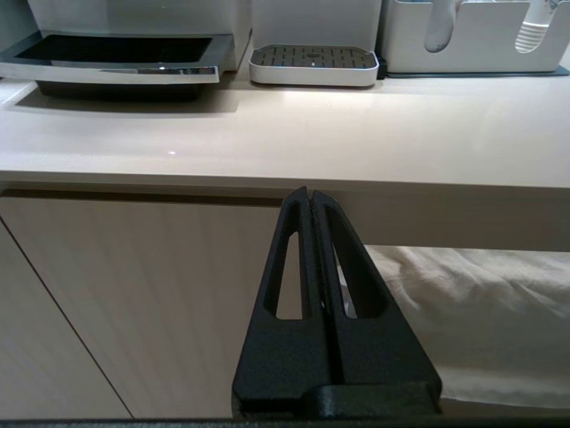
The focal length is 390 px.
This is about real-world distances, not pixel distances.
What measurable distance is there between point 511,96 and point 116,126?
1.788 feet

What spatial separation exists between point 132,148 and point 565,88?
2.026ft

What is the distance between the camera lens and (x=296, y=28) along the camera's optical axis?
61.0 cm

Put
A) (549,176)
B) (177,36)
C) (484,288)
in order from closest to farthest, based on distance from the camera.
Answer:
(549,176) < (177,36) < (484,288)

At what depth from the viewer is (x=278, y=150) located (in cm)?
44.5

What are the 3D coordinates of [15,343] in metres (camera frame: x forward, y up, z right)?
(0.660, -0.225, -0.470)

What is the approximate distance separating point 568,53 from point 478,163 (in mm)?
456

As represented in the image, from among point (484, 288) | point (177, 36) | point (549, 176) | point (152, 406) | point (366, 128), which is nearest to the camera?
point (549, 176)

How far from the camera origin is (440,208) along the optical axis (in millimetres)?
426

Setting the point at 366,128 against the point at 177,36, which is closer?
the point at 366,128

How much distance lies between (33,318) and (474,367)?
2.612 ft

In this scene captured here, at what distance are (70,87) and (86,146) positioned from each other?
0.137 meters

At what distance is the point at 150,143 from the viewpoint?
45.1 cm

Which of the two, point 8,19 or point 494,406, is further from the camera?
point 494,406

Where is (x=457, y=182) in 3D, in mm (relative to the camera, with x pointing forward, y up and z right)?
(406, 33, 178)

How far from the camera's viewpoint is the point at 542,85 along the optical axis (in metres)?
0.592

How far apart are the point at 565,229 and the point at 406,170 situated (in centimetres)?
19.9

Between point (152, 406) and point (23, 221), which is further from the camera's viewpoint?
point (152, 406)

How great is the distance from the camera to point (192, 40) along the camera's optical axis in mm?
551

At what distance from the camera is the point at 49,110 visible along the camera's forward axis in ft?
1.674

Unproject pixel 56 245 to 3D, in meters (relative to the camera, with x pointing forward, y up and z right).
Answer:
(0.482, -0.040, -0.288)

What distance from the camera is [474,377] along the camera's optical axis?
0.754 m

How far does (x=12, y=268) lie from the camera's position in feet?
1.703
